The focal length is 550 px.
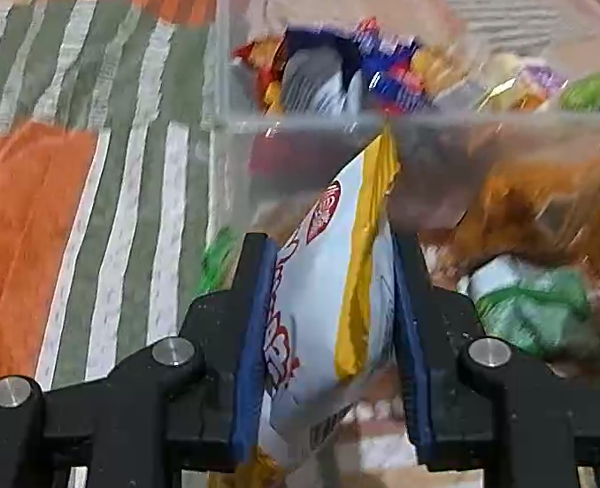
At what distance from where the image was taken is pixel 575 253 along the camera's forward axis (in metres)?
0.247

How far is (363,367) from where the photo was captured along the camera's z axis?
0.089 metres

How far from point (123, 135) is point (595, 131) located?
0.244 m

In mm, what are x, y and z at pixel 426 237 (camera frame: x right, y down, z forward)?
(61, -2, 259)

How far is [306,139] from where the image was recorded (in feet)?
0.665

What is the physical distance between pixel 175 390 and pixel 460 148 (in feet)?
0.577

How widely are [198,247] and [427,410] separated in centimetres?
18.3

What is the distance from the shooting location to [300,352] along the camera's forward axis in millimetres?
91

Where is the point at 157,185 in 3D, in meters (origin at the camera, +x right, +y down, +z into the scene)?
(-0.072, -0.028, 0.270)

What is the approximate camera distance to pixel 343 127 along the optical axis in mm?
199

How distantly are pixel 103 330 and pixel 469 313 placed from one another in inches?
6.35

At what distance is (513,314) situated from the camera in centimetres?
19.8

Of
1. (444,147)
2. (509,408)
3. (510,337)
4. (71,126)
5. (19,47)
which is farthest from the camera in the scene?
(19,47)

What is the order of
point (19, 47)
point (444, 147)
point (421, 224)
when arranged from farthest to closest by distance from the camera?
1. point (19, 47)
2. point (421, 224)
3. point (444, 147)

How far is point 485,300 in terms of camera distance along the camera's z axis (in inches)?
8.22

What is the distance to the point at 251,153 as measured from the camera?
206mm

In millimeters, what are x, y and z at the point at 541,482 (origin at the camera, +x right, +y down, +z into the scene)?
(27, 30, 57)

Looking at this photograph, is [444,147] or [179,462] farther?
[444,147]

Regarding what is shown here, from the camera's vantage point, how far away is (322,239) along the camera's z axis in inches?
4.01

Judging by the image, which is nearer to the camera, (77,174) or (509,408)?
(509,408)

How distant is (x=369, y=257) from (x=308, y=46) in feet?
0.458

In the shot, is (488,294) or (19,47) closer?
(488,294)
